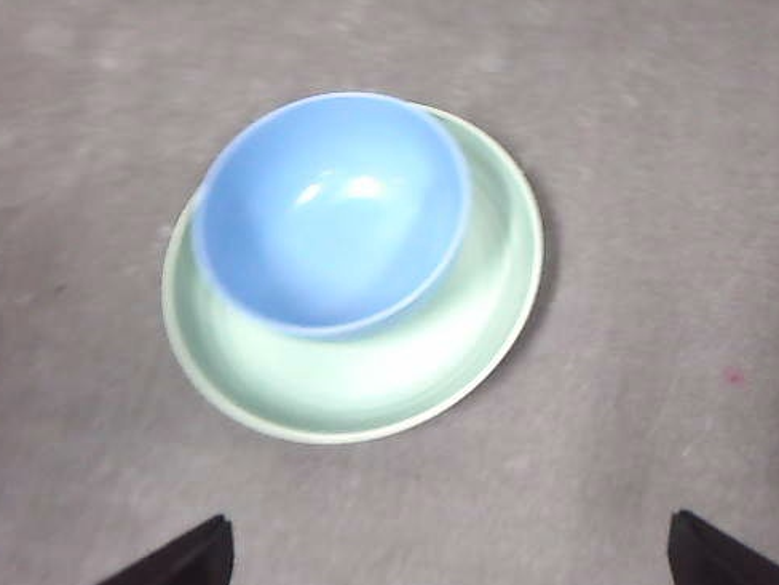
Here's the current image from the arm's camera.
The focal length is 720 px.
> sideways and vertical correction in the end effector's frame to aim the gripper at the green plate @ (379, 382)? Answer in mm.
left: 37 millimeters / down: 72 millimeters
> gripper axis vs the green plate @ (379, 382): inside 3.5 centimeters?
no
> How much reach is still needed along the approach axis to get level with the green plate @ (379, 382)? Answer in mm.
240 millimeters
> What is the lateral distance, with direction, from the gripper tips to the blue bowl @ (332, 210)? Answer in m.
left: 0.068 meters
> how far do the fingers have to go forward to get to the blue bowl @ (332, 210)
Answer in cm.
31.7 centimeters
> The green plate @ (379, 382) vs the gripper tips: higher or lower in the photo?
higher
